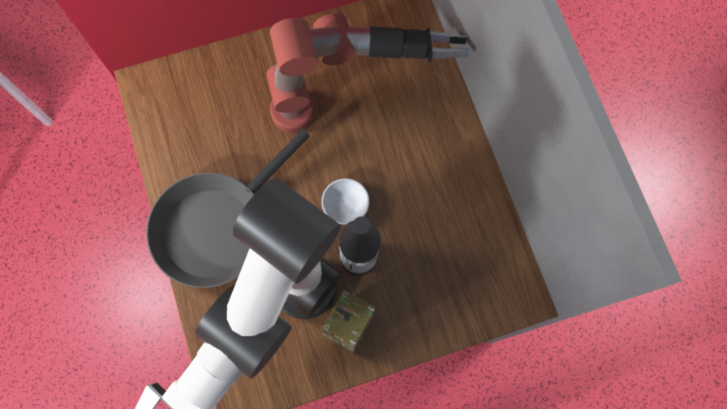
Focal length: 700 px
**Which is farther from the spot the photo was taken from, the bottle near [359, 246] or point [59, 180]? Reply in plain English.**
Comparing point [59, 180] and the bottle near [359, 246], the more distant object is point [59, 180].

**Find the distance between the pan near [205, 224] and the camera. Reply in plain English.**
The photo places the pan near [205, 224] at a depth of 146 cm.

**distance camera the bowl near [345, 200]
Reply in plain English.**
The range from the camera to the bowl near [345, 200] is 148 cm.

**Point [356, 182] or the box near [348, 321]: which one is farther away from the camera? Reply in plain English.**
Measured from the camera, the farther of point [356, 182] and the box near [348, 321] is point [356, 182].

**How far away from the viewer does point [143, 195] sit? Reply in plain English.**
In camera coordinates, point [143, 195] has a depth of 225 cm.

